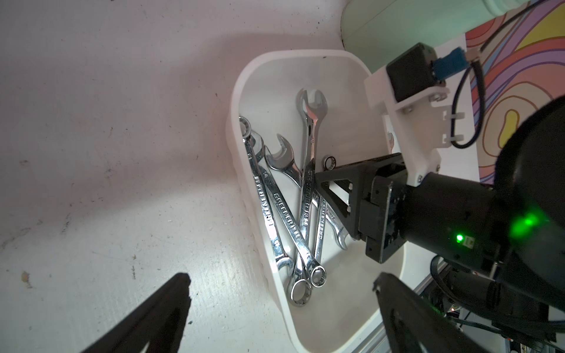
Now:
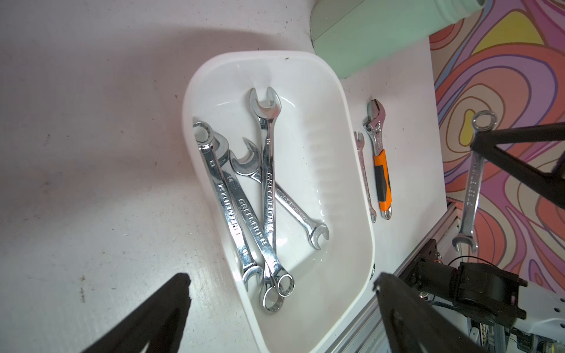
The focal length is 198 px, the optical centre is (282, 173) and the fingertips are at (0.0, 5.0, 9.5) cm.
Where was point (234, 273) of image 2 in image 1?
[269, 261]
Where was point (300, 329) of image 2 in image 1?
[327, 326]
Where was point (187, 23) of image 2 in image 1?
[227, 27]
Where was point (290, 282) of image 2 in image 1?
[322, 274]
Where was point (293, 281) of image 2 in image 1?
[325, 273]
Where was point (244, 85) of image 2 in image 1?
[281, 83]
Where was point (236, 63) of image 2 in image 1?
[277, 62]
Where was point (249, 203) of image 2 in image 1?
[284, 198]
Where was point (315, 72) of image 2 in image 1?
[352, 71]
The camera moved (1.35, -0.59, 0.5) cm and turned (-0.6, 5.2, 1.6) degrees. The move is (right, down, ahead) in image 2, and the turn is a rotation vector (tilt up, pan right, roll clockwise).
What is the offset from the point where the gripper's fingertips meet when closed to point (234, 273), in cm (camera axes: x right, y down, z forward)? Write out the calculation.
Same point in image 1: (269, 261)
Lens distortion: small
Without the rotation = (269, 261) rotated by (0.6, -5.2, -1.6) degrees = (253, 260)
Disparity in x = 253 - 234 = 19 px
Pixels from centre = 253 - 282 = -29 px
Depth = (focal length * move right - pixels from centre * move ahead) / disparity = (198 * 1.35 - (-29) * 0.5) / 19 = (267.3 - (-14.5)) / 19 = 281.8 / 19 = 14.8 cm
Right of the camera: about -3.6 cm
Down from the camera: about 7.0 cm
From the fingertips = (right, down, depth) - fingertips = (-3.6, 7.0, 14.8) - (0.0, 5.0, 9.5) = (-3.6, 2.0, 5.3) cm
Is that point where the fingertips would close? no
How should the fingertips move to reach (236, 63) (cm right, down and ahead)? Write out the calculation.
Same point in image 1: (277, 62)
Lens distortion: small
Without the rotation = (277, 62) rotated by (0.6, -5.2, -1.6) degrees = (256, 59)
Disparity in x = 256 - 236 = 20 px
Pixels from centre = 256 - 282 = -26 px
Depth = (focal length * move right - pixels from centre * move ahead) / disparity = (198 * 1.35 - (-26) * 0.5) / 20 = (267.3 - (-13)) / 20 = 280.3 / 20 = 14.0 cm
Right of the camera: about -3.3 cm
Down from the camera: about -7.3 cm
From the fingertips = (right, down, depth) - fingertips = (-3.3, -7.3, 14.0) - (0.0, 5.0, 9.5) = (-3.3, -12.3, 4.5) cm
Is that point where the fingertips would close? no
